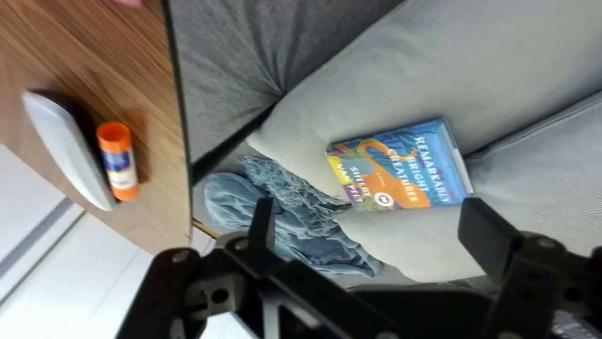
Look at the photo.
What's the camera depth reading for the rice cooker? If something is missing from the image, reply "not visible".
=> not visible
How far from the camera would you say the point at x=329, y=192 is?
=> Close to 81.7 centimetres.
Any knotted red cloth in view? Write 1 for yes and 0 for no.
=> 0
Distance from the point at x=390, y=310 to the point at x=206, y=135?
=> I get 100.3 centimetres.
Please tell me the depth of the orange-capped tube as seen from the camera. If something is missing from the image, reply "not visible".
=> It's 35.3 centimetres away.
